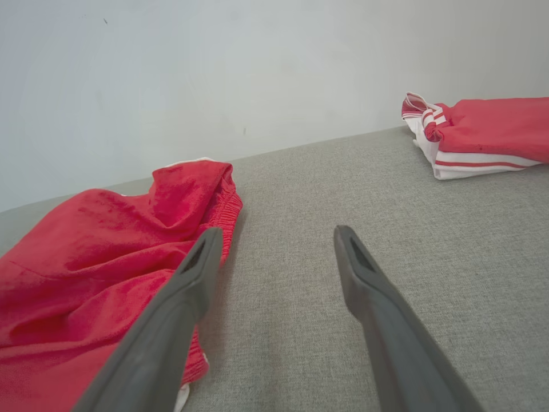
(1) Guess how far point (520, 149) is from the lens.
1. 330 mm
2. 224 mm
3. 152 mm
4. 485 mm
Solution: 2
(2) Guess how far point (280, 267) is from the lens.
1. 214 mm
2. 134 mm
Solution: 1
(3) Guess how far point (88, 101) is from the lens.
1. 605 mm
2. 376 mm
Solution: 1
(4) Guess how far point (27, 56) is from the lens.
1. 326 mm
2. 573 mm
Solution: 2
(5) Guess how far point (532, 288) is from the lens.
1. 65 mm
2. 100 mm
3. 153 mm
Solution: 3
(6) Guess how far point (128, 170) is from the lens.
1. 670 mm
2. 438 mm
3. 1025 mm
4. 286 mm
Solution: 1
